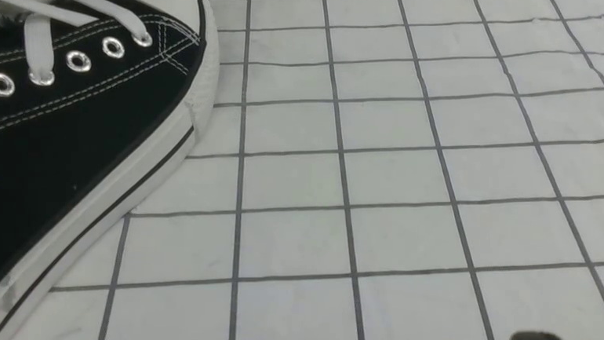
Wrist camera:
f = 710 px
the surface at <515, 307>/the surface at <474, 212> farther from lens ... surface at <474, 212>
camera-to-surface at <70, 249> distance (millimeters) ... 285
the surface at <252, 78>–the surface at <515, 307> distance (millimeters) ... 203
